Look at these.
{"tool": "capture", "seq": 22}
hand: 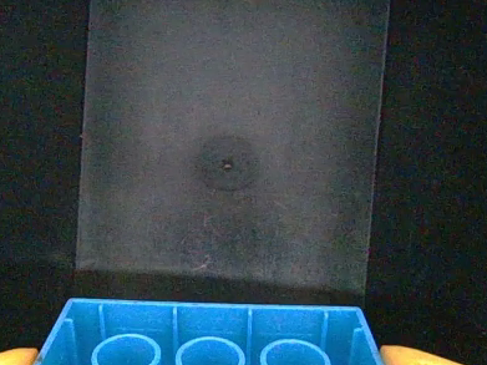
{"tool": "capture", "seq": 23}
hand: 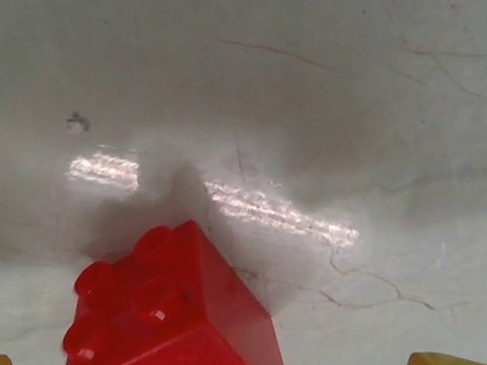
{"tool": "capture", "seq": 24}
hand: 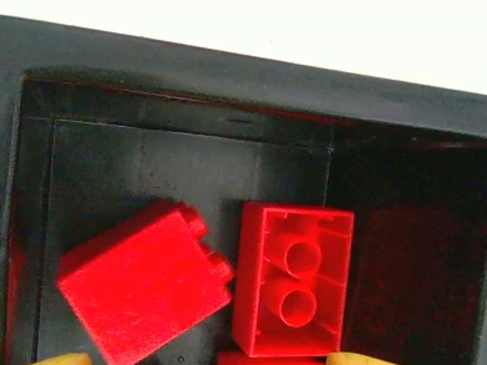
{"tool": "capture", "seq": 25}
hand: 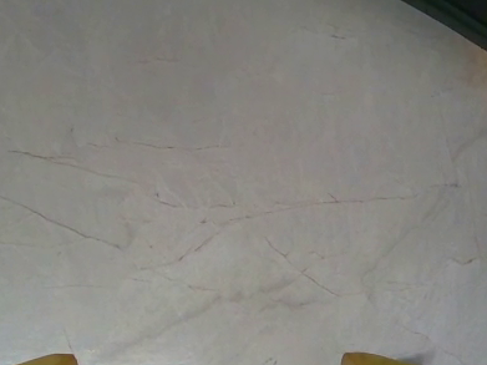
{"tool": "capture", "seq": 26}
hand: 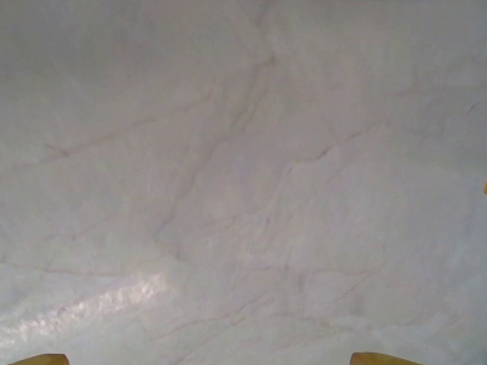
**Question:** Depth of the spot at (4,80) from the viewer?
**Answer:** ~14.1 centimeters.

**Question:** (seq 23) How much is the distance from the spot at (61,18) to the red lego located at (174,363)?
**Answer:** ~6.3 centimeters.

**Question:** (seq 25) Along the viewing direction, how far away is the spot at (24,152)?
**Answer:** ~16.7 centimeters.

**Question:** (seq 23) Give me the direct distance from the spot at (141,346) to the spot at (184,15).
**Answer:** ~5.9 centimeters.

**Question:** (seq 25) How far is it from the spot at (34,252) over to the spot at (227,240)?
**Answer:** ~8.3 centimeters.

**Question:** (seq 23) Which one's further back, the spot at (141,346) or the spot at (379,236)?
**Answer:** The spot at (379,236).

